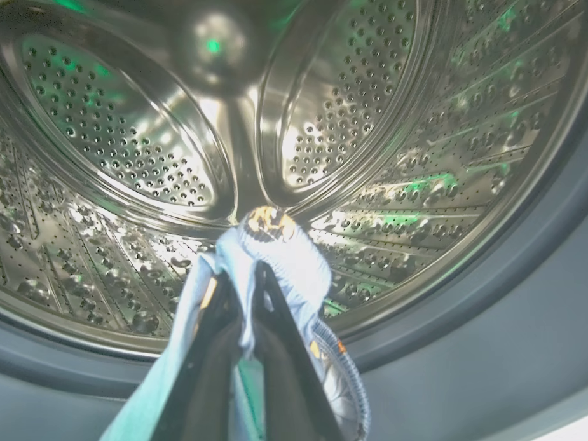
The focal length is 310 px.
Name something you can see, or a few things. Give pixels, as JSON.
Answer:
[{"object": "gasket", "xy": [548, 325]}, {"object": "drum", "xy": [103, 135]}, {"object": "held garment", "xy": [288, 255]}]

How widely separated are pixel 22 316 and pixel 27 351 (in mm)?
21

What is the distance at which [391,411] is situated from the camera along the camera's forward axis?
0.505 feet

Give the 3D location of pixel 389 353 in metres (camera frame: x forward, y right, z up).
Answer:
(0.173, 0.049, -0.070)

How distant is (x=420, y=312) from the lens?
17.9 cm

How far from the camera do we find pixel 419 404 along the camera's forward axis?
15.0 centimetres

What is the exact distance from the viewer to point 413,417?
14.8 centimetres

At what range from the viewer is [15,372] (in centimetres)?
13.3

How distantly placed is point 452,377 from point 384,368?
32 mm

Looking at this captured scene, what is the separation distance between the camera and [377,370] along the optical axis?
0.17 metres

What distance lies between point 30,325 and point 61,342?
1.9cm

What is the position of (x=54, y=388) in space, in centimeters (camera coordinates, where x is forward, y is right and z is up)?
(14.3, -12.0, -8.6)

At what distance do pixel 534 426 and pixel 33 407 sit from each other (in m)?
0.21

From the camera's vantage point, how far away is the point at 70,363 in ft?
0.51

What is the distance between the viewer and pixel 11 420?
0.12 metres
